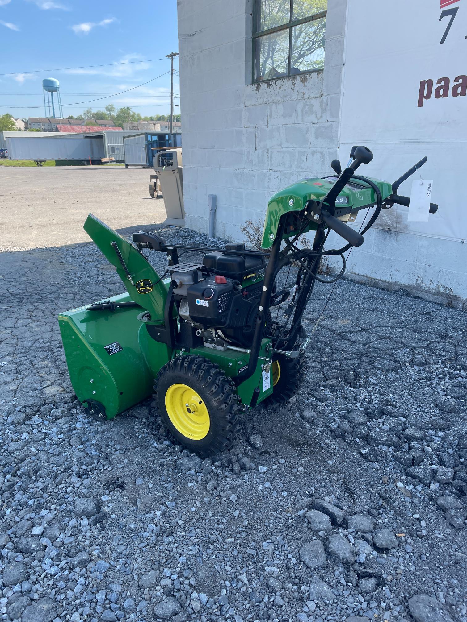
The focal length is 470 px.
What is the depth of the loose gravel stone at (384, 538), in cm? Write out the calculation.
Endpoints: (373, 541), (398, 541)
True size ≈ 11.9 cm
Size in the image = 398 − 373 = 25 px
Distance = focal length × true size / size in the image = 470 × 11.9 / 25 = 223.7 cm
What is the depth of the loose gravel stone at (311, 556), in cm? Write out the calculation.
Endpoints: (313, 540), (313, 568)
True size ≈ 13.0 cm
Size in the image = 568 − 540 = 28 px
Distance = focal length × true size / size in the image = 470 × 13.0 / 28 = 218.2 cm
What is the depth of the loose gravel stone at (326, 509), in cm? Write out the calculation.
Endpoints: (312, 502), (343, 520)
True size ≈ 18.1 cm
Size in the image = √((343 − 312)² + (520 − 502)²) = 36 px
Distance = focal length × true size / size in the image = 470 × 18.1 / 36 = 236.3 cm
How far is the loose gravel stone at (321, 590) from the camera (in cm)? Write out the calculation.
Endpoints: (318, 577), (318, 601)
True size ≈ 10.1 cm
Size in the image = 601 − 577 = 24 px
Distance = focal length × true size / size in the image = 470 × 10.1 / 24 = 197.8 cm
